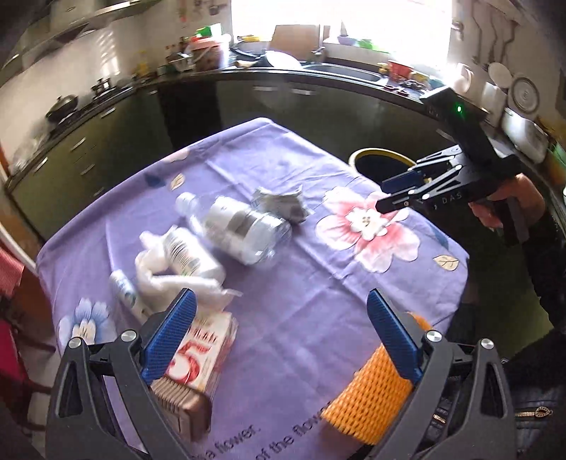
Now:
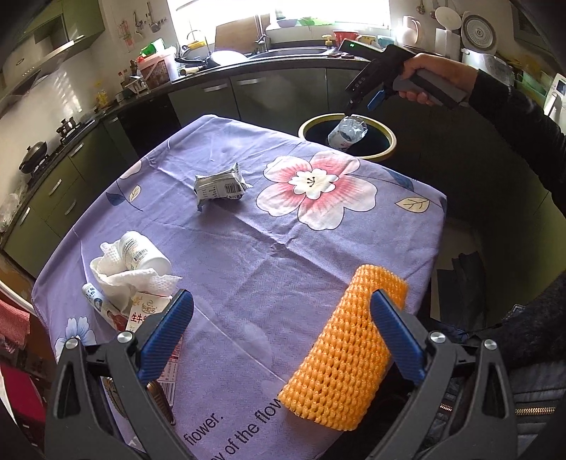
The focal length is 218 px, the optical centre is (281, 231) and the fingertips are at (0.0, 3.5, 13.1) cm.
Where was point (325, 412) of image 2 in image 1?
[363, 429]
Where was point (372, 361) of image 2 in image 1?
[403, 391]
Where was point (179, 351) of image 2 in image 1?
[223, 364]
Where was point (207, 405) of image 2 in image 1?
[247, 417]
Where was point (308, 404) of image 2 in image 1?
[350, 422]
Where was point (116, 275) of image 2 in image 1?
[166, 278]
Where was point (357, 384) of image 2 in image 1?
[390, 408]
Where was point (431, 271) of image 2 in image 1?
[450, 324]
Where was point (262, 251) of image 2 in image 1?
[319, 281]
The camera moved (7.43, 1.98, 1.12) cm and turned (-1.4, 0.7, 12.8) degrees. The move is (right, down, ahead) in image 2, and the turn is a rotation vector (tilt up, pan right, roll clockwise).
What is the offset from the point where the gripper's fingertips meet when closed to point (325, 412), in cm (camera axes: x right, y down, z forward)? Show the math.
Match in image 1: (363, 429)
Lens distortion: too large to triangulate
Depth ≈ 11.3 cm
Right of the camera ≈ 3.2 cm
Down from the camera ≈ 12.9 cm
Offset = (right, down, depth) - fingertips = (3.2, 12.9, 11.3) - (0.0, 3.5, 13.1) = (3.2, 9.4, -1.8) cm
Between the fingers? no
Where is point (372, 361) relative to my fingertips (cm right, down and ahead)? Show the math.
Match in image 1: (403, 391)
Lens distortion: too large to triangulate
Depth ≈ 13.2 cm
Right of the camera ≈ 6.8 cm
Down from the camera ≈ 9.7 cm
Offset = (right, down, depth) - fingertips = (6.8, 9.7, 13.2) - (0.0, 3.5, 13.1) = (6.8, 6.2, 0.1) cm
Between the fingers? no
